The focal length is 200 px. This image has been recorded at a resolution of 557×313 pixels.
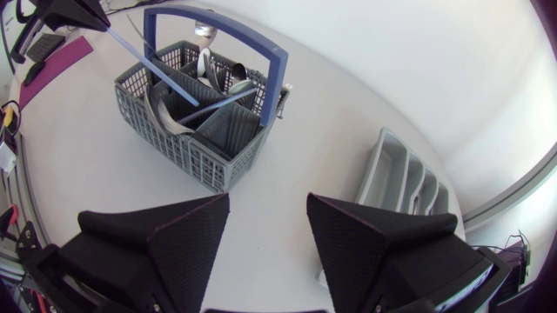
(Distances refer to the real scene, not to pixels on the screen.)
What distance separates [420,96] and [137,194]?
799mm

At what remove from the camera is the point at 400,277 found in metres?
0.036

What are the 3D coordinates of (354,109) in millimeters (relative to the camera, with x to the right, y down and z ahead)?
(233, -104, 507)

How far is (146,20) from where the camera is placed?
0.609 ft

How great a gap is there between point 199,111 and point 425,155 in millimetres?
656

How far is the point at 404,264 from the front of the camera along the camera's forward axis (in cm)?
3.9

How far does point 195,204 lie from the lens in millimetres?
78

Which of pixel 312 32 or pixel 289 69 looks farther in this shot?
pixel 312 32

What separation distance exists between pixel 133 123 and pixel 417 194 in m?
0.614

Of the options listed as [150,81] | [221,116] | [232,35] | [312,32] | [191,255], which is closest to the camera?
[191,255]

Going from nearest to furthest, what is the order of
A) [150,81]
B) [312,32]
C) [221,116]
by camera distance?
[221,116] < [150,81] < [312,32]

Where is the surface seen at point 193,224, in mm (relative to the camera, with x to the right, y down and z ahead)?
(-29, 30, 68)

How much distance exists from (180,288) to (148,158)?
28.8 centimetres

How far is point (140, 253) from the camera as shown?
0.128 ft

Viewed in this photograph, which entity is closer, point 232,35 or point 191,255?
point 191,255

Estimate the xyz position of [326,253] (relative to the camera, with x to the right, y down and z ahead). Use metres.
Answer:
(0.029, 0.055, 0.088)

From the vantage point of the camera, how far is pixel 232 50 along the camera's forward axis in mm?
512

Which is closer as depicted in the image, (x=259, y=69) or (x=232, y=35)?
(x=232, y=35)

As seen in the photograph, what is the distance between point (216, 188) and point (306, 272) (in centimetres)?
18.4

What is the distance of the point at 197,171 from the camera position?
234 mm

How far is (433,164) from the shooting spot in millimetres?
493

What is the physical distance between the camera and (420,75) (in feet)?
1.554

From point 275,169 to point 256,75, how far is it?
0.520ft
